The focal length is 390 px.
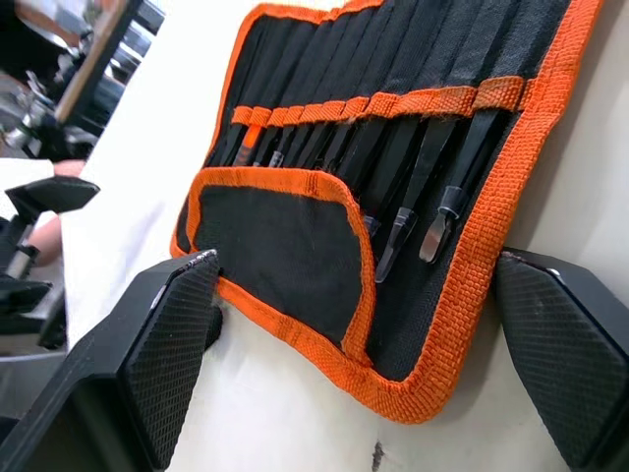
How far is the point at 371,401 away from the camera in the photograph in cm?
10.2

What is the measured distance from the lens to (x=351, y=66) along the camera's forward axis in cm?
15.9

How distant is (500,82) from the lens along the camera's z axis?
10.3 cm

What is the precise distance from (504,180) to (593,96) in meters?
0.03

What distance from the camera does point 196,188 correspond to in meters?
0.21

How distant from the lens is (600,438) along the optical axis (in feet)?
0.20

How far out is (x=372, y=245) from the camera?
0.397ft

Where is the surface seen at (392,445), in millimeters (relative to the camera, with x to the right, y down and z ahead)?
(22, 58, 105)

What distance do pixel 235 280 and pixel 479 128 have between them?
4.46 inches

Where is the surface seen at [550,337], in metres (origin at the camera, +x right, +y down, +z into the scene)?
(0.045, 0.020, 0.073)

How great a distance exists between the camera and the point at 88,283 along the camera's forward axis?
367mm

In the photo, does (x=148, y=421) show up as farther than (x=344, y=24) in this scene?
No

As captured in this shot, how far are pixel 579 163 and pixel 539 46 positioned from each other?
3.3 centimetres

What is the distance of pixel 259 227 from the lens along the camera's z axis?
166mm

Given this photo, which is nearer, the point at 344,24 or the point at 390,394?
the point at 390,394

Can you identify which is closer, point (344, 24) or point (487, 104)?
point (487, 104)
